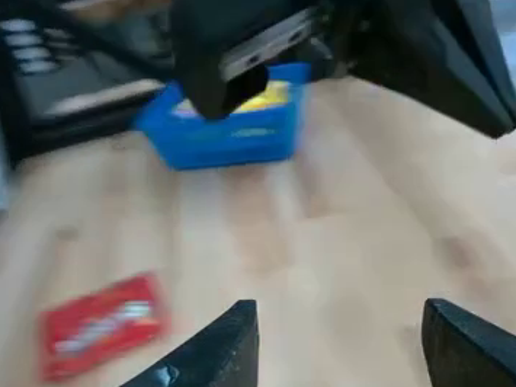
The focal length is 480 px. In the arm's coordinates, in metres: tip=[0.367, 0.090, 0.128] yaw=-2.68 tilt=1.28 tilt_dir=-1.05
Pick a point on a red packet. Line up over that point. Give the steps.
Red packet: at (115, 319)
Spot straight below the gripper: below the picture
Offset right in the picture ≈ -0.170 m
Offset up in the picture ≈ 0.147 m
Picture right, in the arm's axes = (cos(yaw), sin(yaw)) = (cos(-2.68), sin(-2.68)) = (-0.895, -0.445)
Picture up, in the arm's axes = (-sin(yaw), cos(yaw)) = (0.445, -0.895)
Move = offset right × picture right + offset up × picture up = -0.170 × (-0.895, -0.445) + 0.147 × (0.445, -0.895) = (0.218, -0.056) m
Goal = tip + move = (0.367, 0.090) + (0.218, -0.056) = (0.585, 0.034) m
Length of the move = √(0.218² + (-0.056)²) = 0.225 m
Already lined up (within 0.02 m)? 0.225 ≥ 0.02, so no
